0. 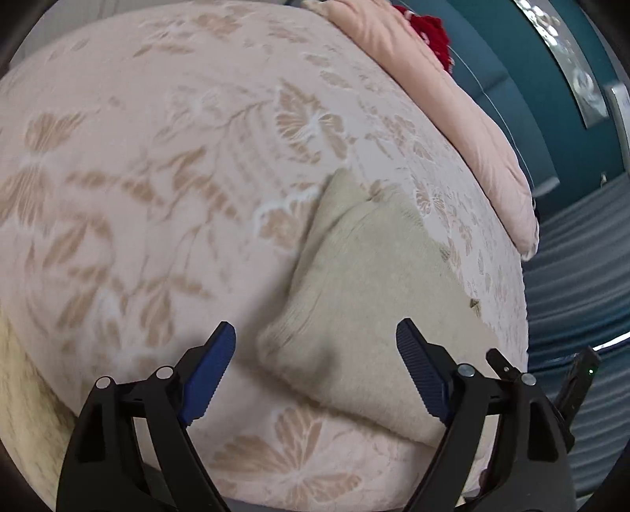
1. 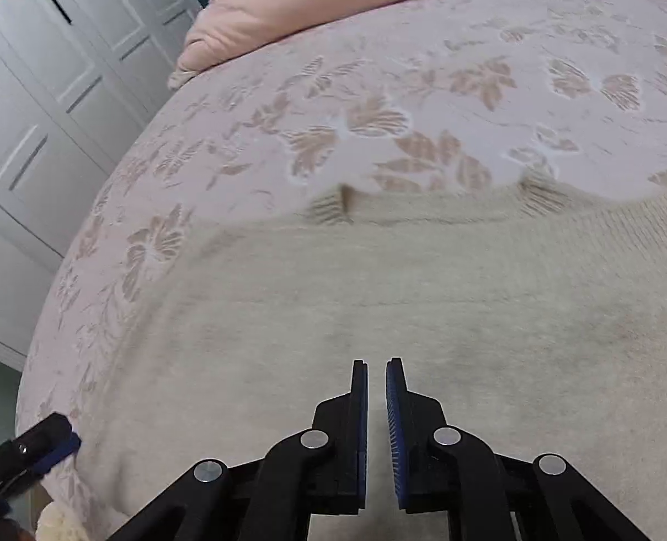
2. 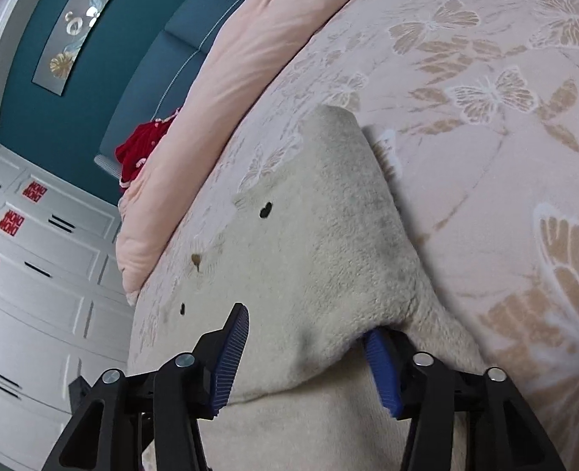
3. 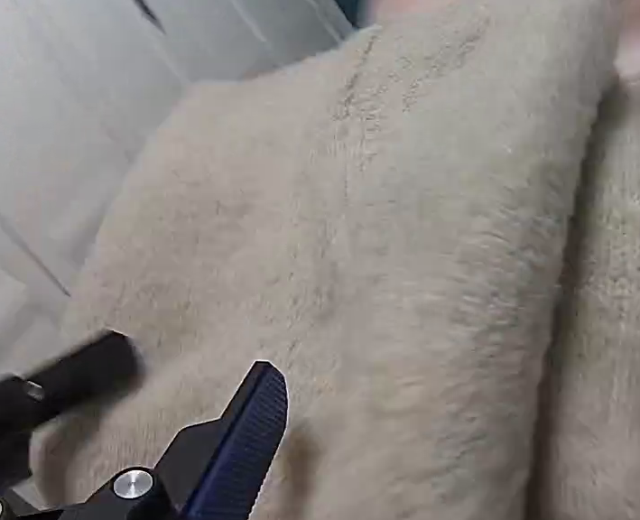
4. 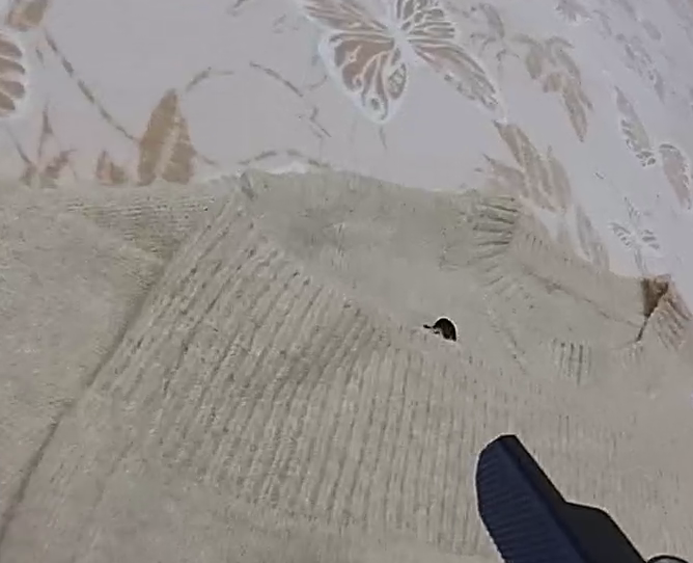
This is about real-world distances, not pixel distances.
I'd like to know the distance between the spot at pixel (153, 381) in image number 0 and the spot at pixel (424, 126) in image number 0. approx. 80.8 centimetres
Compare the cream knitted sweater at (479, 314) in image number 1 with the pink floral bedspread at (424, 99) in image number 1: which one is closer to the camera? the cream knitted sweater
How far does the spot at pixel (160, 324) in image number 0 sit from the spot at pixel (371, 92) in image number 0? approx. 56.7 centimetres
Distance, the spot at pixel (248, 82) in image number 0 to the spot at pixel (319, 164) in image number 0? approx. 14.1 centimetres
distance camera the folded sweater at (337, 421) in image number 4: approx. 18.4 centimetres
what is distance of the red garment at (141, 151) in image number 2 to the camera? approx. 98.6 centimetres
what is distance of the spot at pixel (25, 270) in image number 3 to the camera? approx. 120.6 centimetres
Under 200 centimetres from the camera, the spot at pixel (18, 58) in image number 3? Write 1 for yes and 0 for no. 1
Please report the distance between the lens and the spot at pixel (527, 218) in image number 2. approx. 8.0 centimetres
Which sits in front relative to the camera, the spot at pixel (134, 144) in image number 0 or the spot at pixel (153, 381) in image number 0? the spot at pixel (153, 381) in image number 0
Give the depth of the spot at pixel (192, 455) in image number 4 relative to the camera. approx. 15.6 centimetres
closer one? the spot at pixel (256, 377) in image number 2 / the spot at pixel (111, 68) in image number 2 the spot at pixel (256, 377) in image number 2
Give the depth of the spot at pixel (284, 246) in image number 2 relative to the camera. approx. 21.0 centimetres
